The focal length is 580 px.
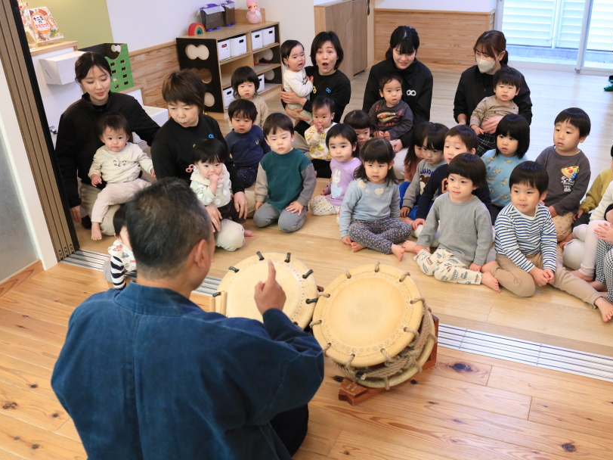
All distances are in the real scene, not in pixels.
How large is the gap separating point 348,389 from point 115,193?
1983 millimetres

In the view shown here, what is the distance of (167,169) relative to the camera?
331cm

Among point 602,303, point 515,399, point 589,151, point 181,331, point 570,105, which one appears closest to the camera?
point 181,331

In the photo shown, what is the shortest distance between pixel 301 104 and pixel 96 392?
342cm

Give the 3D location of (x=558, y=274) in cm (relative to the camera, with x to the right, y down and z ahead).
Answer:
(122, 21, 276)

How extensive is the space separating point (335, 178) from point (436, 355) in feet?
5.07

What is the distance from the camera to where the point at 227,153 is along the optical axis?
11.0 feet

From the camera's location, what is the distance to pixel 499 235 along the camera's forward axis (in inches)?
111

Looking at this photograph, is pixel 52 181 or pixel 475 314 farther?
pixel 52 181

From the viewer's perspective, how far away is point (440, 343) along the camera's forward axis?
2.47 m

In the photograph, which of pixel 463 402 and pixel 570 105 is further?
pixel 570 105

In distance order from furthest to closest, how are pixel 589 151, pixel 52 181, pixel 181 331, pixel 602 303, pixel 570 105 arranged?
pixel 570 105
pixel 589 151
pixel 52 181
pixel 602 303
pixel 181 331

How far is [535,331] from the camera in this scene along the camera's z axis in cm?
252

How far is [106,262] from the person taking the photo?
305cm

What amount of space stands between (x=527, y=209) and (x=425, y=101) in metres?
1.69

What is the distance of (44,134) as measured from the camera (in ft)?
10.2

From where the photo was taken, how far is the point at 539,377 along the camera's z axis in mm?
2242

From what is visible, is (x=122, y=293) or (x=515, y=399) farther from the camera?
(x=515, y=399)

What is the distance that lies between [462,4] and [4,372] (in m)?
6.16

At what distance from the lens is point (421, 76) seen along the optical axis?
4185 mm

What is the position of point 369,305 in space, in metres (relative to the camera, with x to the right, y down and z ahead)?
(0.23, 0.28, 2.14)

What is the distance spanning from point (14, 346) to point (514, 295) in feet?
7.59

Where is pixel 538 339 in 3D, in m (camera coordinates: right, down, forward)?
(1.00, 0.47, 2.46)
